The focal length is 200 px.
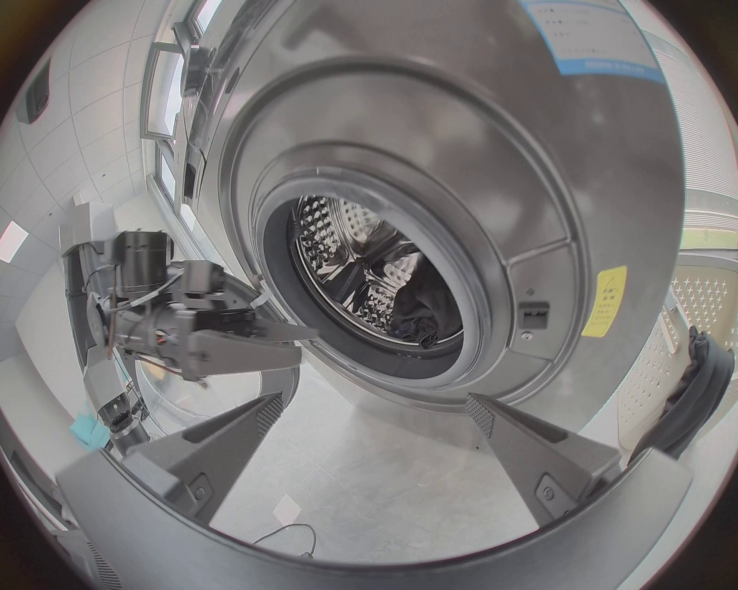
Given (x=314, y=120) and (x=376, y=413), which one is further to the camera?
(x=376, y=413)

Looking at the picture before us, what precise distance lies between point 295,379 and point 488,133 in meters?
0.501

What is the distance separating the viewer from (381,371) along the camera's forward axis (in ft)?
1.078

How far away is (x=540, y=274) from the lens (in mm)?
98

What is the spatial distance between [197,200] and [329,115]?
325 mm

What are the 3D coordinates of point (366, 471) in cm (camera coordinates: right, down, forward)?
(-1.0, 49.4, 44.1)

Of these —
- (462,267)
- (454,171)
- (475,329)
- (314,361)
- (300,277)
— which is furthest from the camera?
(314,361)

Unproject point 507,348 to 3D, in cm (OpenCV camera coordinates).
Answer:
(11.9, 4.8, 14.9)

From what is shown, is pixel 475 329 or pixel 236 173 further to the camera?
pixel 236 173

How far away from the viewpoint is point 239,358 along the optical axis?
11.0 centimetres

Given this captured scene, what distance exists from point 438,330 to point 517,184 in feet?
0.798

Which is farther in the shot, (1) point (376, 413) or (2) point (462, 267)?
(1) point (376, 413)

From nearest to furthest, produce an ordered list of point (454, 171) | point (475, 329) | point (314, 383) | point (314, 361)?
1. point (454, 171)
2. point (475, 329)
3. point (314, 361)
4. point (314, 383)

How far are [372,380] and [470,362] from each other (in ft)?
0.723

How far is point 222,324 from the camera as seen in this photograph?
150 millimetres

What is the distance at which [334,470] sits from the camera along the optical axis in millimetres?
470

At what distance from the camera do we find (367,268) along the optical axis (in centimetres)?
60.7

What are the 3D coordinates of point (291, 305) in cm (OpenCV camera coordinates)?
(-13.7, 2.0, 33.7)

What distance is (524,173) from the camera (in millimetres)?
71

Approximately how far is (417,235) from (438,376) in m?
0.190

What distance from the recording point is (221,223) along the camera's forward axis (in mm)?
265

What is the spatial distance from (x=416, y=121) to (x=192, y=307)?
211 mm

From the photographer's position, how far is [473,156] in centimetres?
8.1
